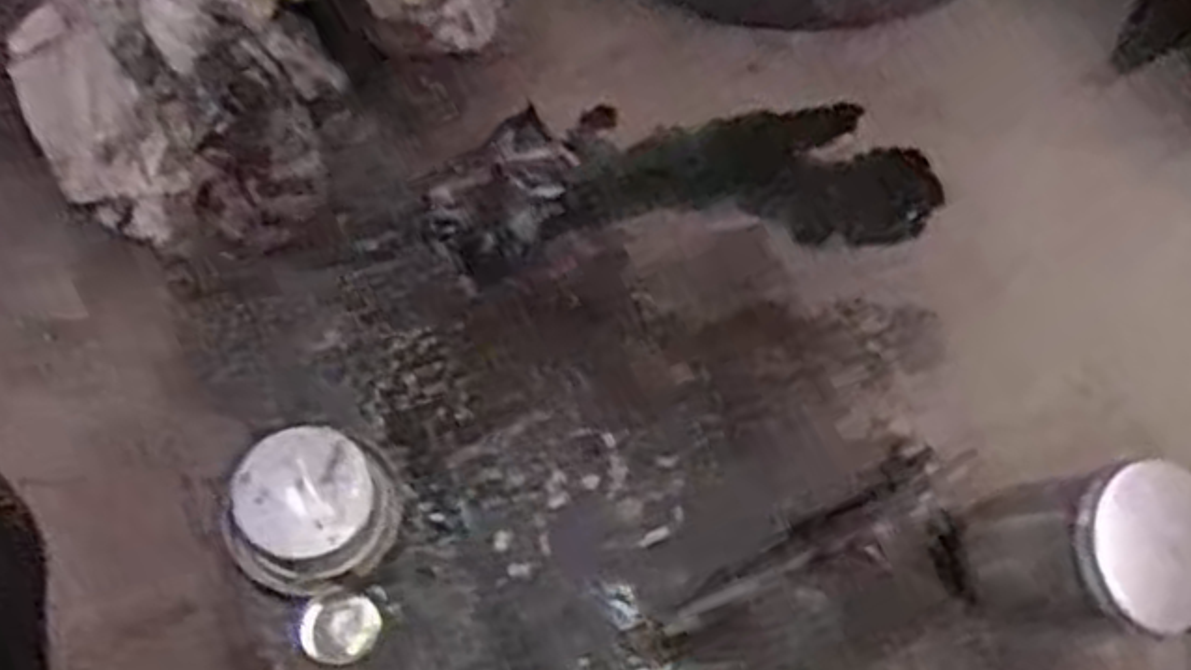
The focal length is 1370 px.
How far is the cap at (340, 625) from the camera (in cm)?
74.7
